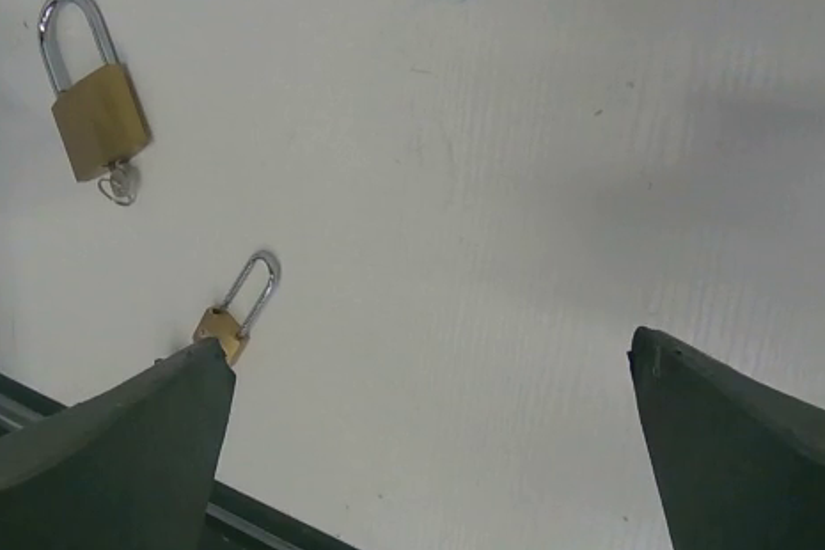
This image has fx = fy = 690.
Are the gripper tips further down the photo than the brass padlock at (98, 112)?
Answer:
Yes.
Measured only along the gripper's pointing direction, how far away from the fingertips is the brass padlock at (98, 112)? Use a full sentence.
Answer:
The remaining forward travel before the fingers are even with the brass padlock at (98, 112) is 242 mm.
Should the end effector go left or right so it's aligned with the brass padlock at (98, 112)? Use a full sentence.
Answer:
Compared with the jaws, the brass padlock at (98, 112) is off to the left.
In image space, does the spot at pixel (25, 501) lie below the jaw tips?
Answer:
Yes.
